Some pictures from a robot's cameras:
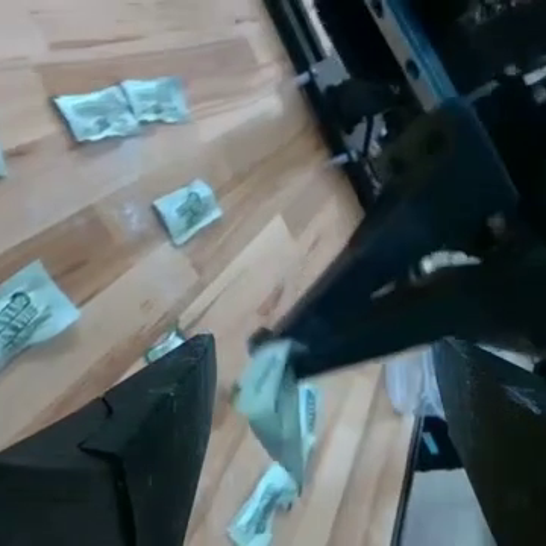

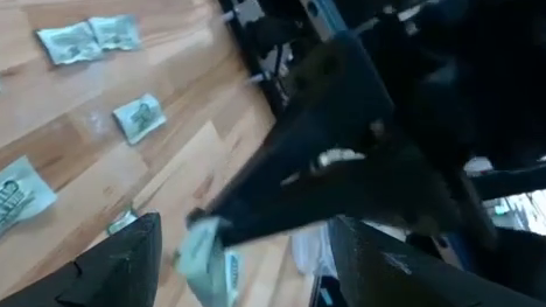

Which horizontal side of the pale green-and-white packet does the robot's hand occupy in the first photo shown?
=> Right
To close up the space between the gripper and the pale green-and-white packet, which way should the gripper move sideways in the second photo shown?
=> Left
